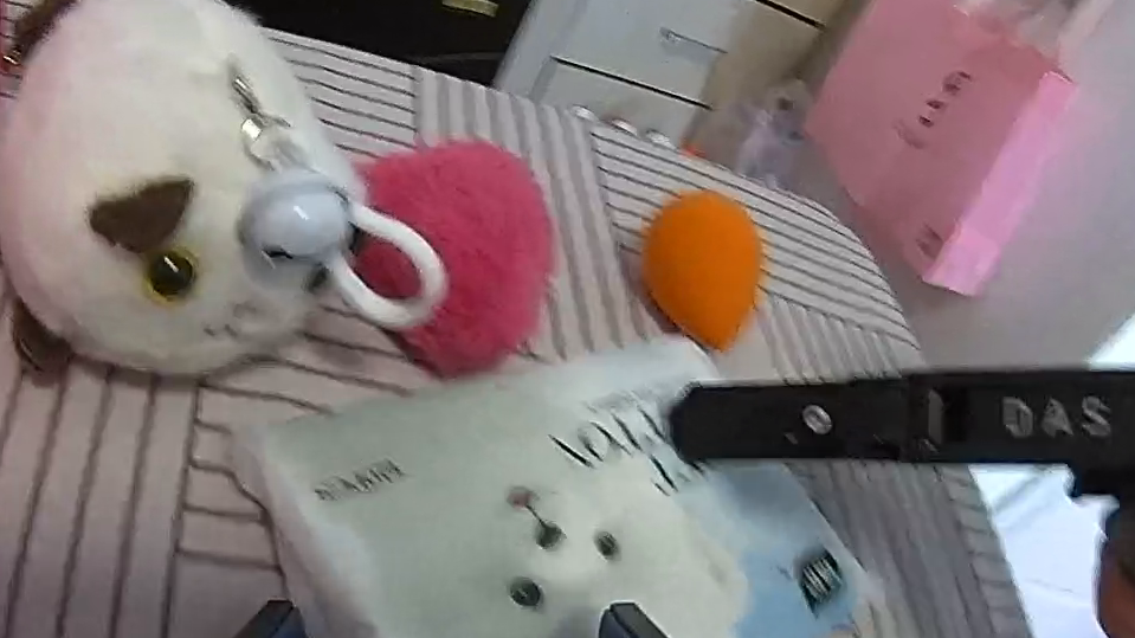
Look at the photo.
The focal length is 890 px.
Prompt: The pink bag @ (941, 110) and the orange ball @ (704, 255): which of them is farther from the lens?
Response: pink bag

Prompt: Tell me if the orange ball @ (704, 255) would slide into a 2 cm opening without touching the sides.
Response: No.

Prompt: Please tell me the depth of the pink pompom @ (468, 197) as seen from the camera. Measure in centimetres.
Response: 20.4

